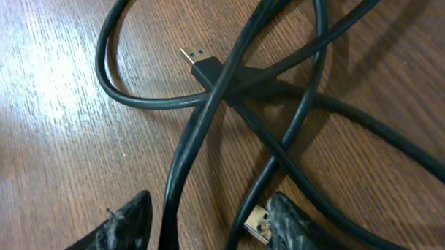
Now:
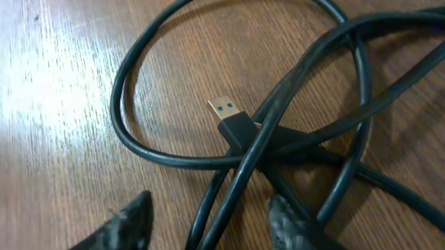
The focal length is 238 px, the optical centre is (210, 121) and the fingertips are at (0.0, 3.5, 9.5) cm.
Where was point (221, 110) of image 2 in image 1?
[193, 56]
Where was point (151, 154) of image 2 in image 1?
[134, 100]
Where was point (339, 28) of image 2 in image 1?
out of view
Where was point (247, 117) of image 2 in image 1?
[219, 62]
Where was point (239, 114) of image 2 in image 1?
[209, 58]
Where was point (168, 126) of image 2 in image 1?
[150, 79]
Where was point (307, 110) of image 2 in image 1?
[274, 52]
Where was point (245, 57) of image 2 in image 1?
[216, 10]
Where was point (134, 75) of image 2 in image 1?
[116, 37]
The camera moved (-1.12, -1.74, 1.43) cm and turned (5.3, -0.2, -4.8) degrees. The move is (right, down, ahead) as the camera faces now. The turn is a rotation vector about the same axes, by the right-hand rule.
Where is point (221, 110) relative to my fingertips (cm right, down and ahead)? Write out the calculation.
In image 1: (193, 56)
Lens distortion: small
With the camera's turn undone = (193, 56) rotated by (-5.3, 0.2, 4.8) degrees = (199, 78)
Parallax in y = 78 - 110 = -32 px
Pixels from centre = 78 - 121 = -43 px
Depth = (focal length * move down - pixels from centre * move ahead) / parallax = (238 * (-1.74) - (-43) * 1.43) / (-32) = (-414.12 - (-61.49)) / (-32) = -352.63 / (-32) = 11.0 cm
Right of the camera = (x - centre x) * depth / focal length = (221 - 210) * 11.0 / 238 = 0.5 cm
Down from the camera = (y - centre y) * depth / focal length = (110 - 121) * 11.0 / 238 = -0.5 cm
From the fingertips = (right, down, depth) - fingertips = (0.5, -0.5, 11.0) - (0.0, 3.5, 9.5) = (0.5, -4.0, 1.5) cm
Between the fingers? no
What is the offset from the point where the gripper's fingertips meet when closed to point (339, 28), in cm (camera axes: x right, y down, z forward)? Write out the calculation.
In image 1: out of view, so can't triangulate
Estimated depth ≈ 11.8 cm
Right of the camera = (x - centre x) * depth / focal length = (339 - 210) * 11.8 / 238 = 6.4 cm
Down from the camera = (y - centre y) * depth / focal length = (28 - 121) * 11.8 / 238 = -4.6 cm
From the fingertips = (right, down, depth) - fingertips = (6.4, -4.6, 11.8) - (0.0, 3.5, 9.5) = (6.4, -8.1, 2.3) cm
Between the fingers? no
